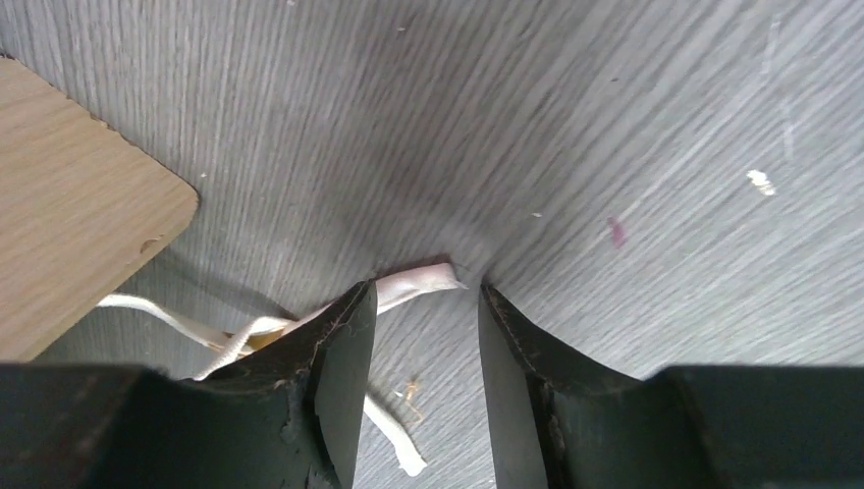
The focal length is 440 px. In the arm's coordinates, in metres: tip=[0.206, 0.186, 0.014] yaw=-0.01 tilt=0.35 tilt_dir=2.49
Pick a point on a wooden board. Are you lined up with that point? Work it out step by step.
Wooden board: at (97, 206)
Going straight down, the gripper lands at: (429, 287)
Gap right in the picture ≈ -0.095 m
Gap up in the picture ≈ 0.034 m
Picture right, in the arm's axes = (cos(yaw), sin(yaw)) = (cos(-0.01), sin(-0.01)) = (1.000, -0.010)
Picture up, in the arm's axes = (-sin(yaw), cos(yaw)) = (0.010, 1.000)
Move = gap right · picture right + gap up · picture up = -0.095 · (1.000, -0.010) + 0.034 · (0.010, 1.000) = (-0.095, 0.035) m
Goal = tip + move = (0.206, 0.186) + (-0.095, 0.035) = (0.111, 0.221) m
Length of the move = √((-0.095)² + 0.035²) = 0.101 m
Lined up (within 0.02 m)? 0.101 ≥ 0.02, so no
